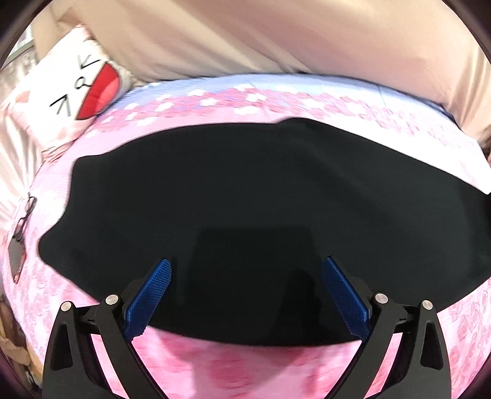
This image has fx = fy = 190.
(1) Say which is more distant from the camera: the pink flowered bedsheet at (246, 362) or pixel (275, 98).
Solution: pixel (275, 98)
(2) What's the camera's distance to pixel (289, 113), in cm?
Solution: approximately 27.7cm
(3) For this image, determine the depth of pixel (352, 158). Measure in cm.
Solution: approximately 19.0cm
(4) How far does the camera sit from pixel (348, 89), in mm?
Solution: approximately 330mm
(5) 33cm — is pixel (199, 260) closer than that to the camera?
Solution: yes
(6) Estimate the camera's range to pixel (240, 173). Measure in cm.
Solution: approximately 18.5cm
